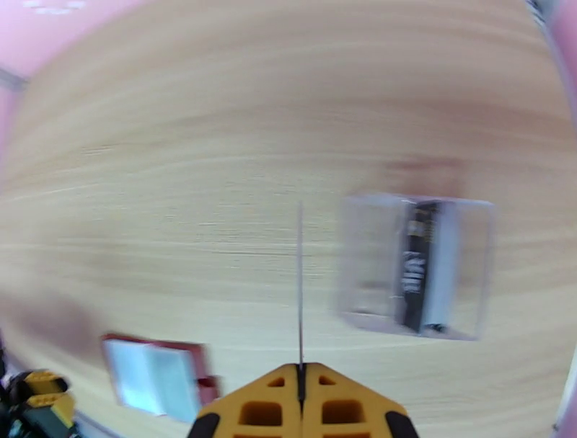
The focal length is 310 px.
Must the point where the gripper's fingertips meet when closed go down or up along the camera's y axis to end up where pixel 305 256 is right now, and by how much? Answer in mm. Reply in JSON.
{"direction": "up", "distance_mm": 22}

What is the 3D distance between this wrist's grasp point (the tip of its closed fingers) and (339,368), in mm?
192

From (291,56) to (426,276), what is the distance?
0.253 meters

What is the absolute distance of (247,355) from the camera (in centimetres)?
27.6

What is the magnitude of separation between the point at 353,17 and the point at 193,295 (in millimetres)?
349

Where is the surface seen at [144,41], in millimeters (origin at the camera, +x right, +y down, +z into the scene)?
(-229, -270, 332)

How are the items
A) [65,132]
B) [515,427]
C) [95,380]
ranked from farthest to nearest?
[65,132] → [95,380] → [515,427]

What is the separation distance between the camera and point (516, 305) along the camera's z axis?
0.231 meters

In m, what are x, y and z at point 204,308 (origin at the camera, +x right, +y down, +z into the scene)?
(-0.097, 0.083, 0.287)

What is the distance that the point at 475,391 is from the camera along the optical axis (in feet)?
0.760

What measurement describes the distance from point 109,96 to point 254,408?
438 millimetres

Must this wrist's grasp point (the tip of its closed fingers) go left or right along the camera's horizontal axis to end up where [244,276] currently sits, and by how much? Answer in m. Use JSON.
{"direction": "left", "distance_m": 0.055}

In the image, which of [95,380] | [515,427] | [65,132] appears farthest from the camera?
[65,132]

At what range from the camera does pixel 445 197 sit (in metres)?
0.253

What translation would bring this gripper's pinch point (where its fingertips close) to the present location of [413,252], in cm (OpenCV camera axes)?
(8.0, -3.0, 12.1)

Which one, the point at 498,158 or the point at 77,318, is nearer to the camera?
the point at 498,158

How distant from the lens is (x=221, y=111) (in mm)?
297

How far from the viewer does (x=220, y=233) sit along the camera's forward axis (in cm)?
28.8

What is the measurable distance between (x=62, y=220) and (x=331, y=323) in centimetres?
39.9

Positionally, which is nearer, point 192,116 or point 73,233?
point 192,116

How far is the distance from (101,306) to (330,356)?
0.289 meters

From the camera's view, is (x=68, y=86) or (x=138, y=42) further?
(x=68, y=86)

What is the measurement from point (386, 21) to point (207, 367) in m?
0.425

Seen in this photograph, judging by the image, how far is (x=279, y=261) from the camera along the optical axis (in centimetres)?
27.6

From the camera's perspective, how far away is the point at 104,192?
322mm

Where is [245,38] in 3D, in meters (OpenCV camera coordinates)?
(-0.064, -0.218, 0.299)

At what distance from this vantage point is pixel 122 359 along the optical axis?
29.4 centimetres
